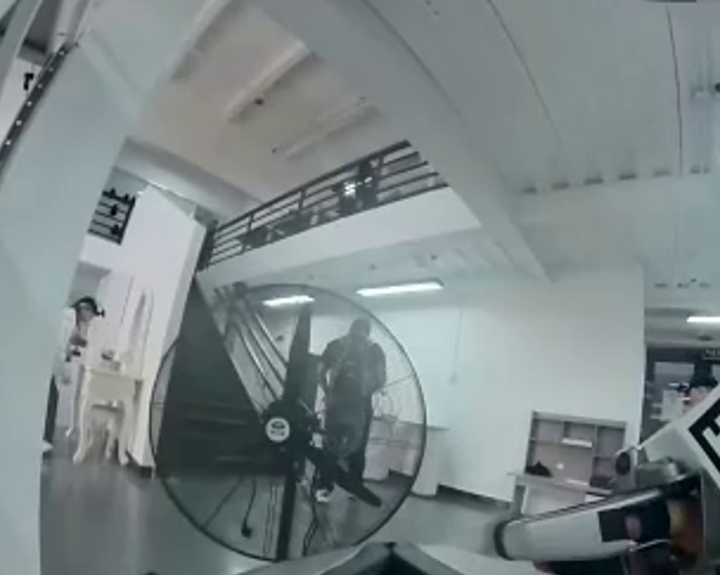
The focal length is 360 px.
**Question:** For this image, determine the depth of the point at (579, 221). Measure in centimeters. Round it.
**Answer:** 262 cm

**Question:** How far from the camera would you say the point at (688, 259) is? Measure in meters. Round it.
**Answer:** 2.49 m

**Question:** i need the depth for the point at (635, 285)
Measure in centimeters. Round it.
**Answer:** 287 cm

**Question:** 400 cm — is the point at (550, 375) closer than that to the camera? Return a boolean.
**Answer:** true

